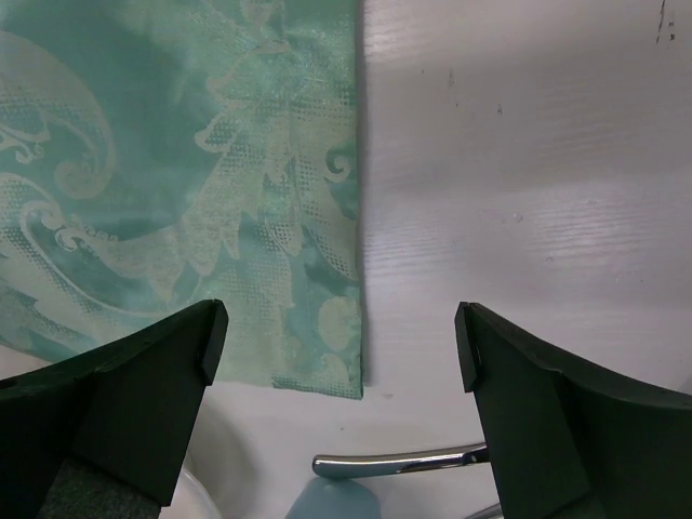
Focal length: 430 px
The estimated depth of the light blue cup at 330,500 from the camera is 28.3 centimeters.
Between the knife at 400,463 and the spot at pixel 624,255, the distance is 18.4 centimeters.
In this image, the depth of the spot at pixel 513,434 is roughly 10.2 centimeters.
The z-distance from the camera to the spot at pixel 501,396 is 11.1 centimeters.
The knife at 400,463 lies at roughly 27.3 centimeters from the camera.
The distance between the lens and the spot at pixel 162,252 is 22.4 centimeters.
The spot at pixel 21,190 sits 22.1 centimeters from the camera.
Measured from the camera, the spot at pixel 624,255 is 18.0 centimeters away.
